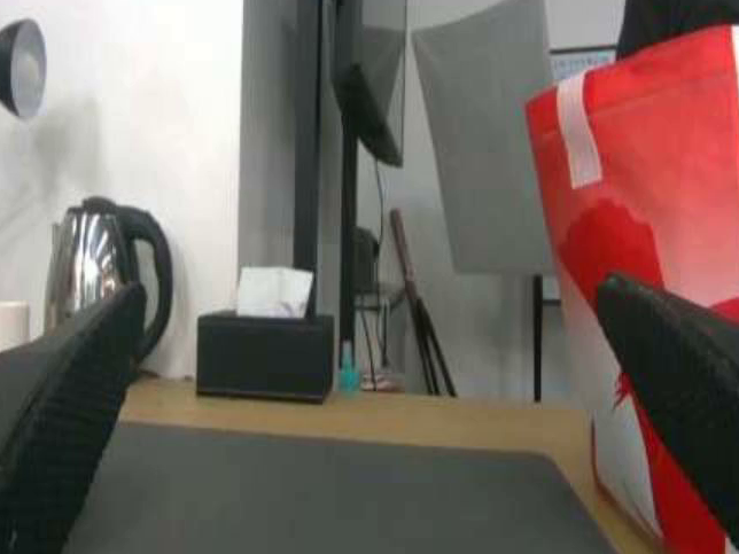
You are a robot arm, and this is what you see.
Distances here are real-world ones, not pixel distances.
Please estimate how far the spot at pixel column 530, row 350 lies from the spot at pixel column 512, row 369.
Approximately 13.7 centimeters.
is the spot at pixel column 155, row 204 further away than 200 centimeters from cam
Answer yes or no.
No.
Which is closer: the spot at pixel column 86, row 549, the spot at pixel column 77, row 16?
The spot at pixel column 86, row 549.
